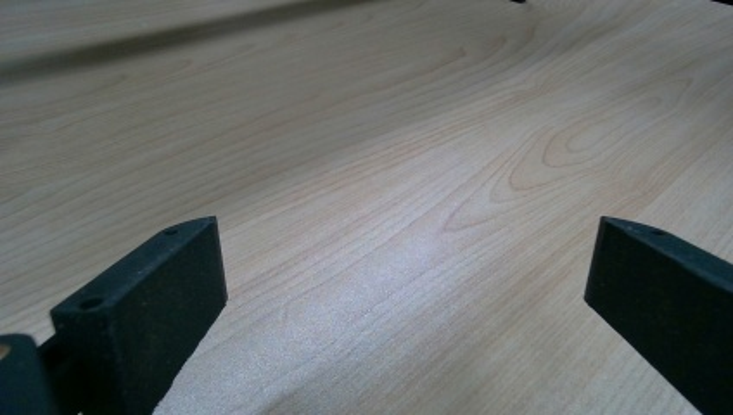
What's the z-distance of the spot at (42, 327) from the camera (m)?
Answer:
It's 0.157m away.
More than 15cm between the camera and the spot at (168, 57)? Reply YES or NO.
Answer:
YES
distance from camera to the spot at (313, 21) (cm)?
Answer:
Maybe 43.3cm.
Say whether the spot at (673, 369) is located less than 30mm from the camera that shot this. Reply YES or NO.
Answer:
NO
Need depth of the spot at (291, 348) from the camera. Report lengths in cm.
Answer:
Somewhere near 15.8cm.
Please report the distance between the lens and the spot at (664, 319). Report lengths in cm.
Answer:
7.5cm, roughly.
